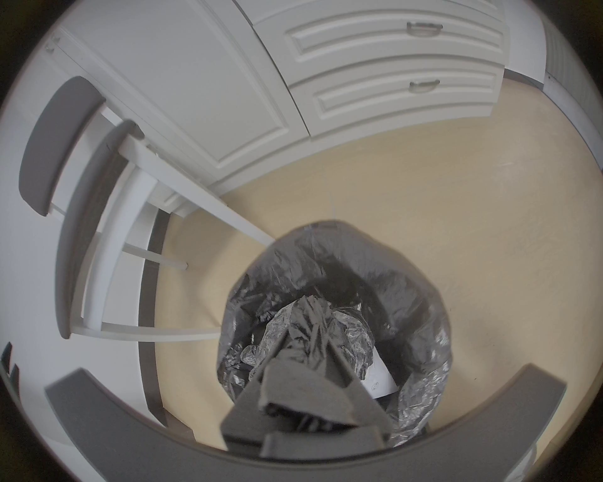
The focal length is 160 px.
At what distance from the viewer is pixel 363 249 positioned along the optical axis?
0.139 metres

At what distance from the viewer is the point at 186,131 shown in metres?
0.381

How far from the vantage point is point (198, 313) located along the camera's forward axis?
1.696ft

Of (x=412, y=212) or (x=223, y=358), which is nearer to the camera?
(x=223, y=358)

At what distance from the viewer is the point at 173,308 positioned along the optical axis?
59.2 centimetres

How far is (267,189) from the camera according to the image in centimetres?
59.0

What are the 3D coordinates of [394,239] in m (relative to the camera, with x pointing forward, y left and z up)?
(0.358, -0.223, 0.005)

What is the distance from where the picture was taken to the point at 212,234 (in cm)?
63.0

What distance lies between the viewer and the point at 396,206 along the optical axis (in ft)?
1.252

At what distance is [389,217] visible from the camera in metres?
0.379

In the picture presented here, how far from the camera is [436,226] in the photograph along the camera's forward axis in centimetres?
32.4

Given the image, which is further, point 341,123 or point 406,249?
point 341,123

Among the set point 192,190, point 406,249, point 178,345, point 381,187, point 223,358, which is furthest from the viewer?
point 178,345

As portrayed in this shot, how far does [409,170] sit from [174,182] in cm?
55.1

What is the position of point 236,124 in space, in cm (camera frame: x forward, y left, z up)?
(40.7, 19.5, 35.3)

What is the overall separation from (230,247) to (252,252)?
0.115m

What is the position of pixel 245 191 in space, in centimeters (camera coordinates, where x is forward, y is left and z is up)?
(64.1, 23.2, 20.8)

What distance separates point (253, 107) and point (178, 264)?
658 mm

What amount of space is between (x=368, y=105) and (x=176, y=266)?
92.6 cm

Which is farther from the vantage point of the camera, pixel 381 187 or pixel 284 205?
pixel 284 205

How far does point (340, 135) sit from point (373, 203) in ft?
0.931

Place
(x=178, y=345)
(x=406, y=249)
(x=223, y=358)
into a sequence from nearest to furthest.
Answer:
(x=223, y=358), (x=406, y=249), (x=178, y=345)

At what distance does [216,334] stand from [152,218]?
86.1 centimetres
